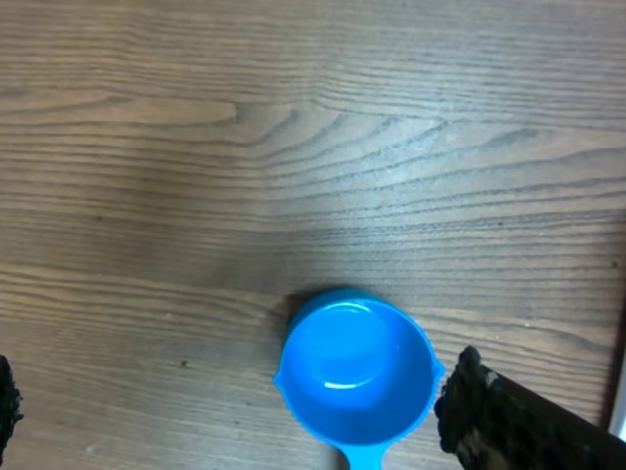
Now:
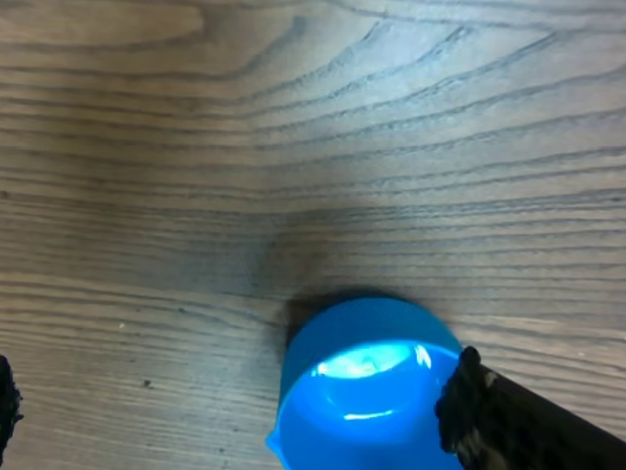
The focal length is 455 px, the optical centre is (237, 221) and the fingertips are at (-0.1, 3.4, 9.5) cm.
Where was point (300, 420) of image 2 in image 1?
[296, 381]
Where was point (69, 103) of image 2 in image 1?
[149, 158]
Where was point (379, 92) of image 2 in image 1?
[344, 155]
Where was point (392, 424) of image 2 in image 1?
[365, 391]
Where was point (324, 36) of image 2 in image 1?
[309, 122]
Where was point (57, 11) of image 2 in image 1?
[149, 104]
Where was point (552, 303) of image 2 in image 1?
[471, 297]
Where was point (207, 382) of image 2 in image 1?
[229, 363]
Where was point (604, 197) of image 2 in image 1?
[492, 222]
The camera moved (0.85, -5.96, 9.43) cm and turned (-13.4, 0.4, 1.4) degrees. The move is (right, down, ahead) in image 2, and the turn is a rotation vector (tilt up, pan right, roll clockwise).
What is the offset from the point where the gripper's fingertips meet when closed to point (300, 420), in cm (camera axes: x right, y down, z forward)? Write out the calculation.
In image 1: (296, 381)
Lens distortion: small
With the camera's turn undone = (296, 381) rotated by (13.4, -0.4, -1.4) degrees = (292, 267)
Shift in y = 267 - 420 = -153 px
Pixels from centre = 267 - 221 = 46 px
Depth = (focal length × move down - pixels from centre × move ahead) / shift = (455 × (-5.96) - 46 × 9.43) / (-153) = (-2711.8 - 433.78) / (-153) = -3145.58 / (-153) = 20.6 cm
Right of the camera = (x - centre x) × depth / focal length = (300 - 237) × 20.6 / 455 = 2.9 cm
Down from the camera = (y - centre y) × depth / focal length = (420 - 221) × 20.6 / 455 = 9.0 cm
From the fingertips = (right, down, depth) - fingertips = (2.9, 9.0, 20.6) - (-0.1, 3.4, 9.5) = (3.0, 5.6, 11.1) cm
Would closing now pinch that exact spot? no
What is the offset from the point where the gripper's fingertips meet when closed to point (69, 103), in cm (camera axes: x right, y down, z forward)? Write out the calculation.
In image 1: (149, 158)
Lens distortion: small
With the camera's turn undone = (149, 158) rotated by (13.4, -0.4, -1.4) degrees = (137, 46)
Shift in x = 137 - 69 = 68 px
Pixels from centre = 137 - 237 = -100 px
Depth = (focal length × move right - pixels from centre × move ahead) / shift = (455 × 0.85 - (-100) × 9.43) / 68 = (386.75 - (-943)) / 68 = 1329.75 / 68 = 19.6 cm
Right of the camera = (x - centre x) × depth / focal length = (69 - 237) × 19.6 / 455 = -7.2 cm
Down from the camera = (y - centre y) × depth / focal length = (103 - 221) × 19.6 / 455 = -5.1 cm
From the fingertips = (right, down, depth) - fingertips = (-7.2, -5.1, 19.6) - (-0.1, 3.4, 9.5) = (-7.1, -8.5, 10.1) cm
Would closing now pinch that exact spot? no
